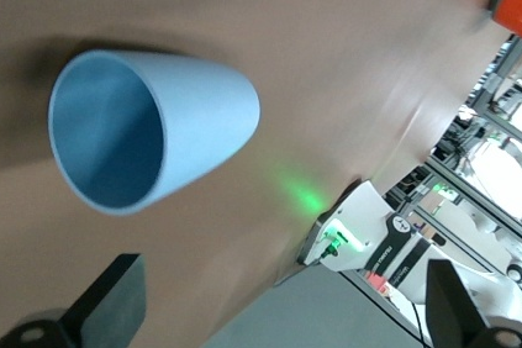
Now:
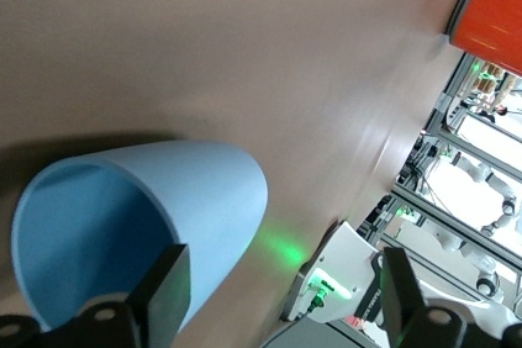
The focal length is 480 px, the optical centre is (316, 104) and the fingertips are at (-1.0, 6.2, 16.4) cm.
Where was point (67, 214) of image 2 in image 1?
[91, 101]
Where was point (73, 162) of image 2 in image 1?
[97, 55]
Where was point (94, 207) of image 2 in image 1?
[113, 100]
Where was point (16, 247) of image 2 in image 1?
[51, 125]
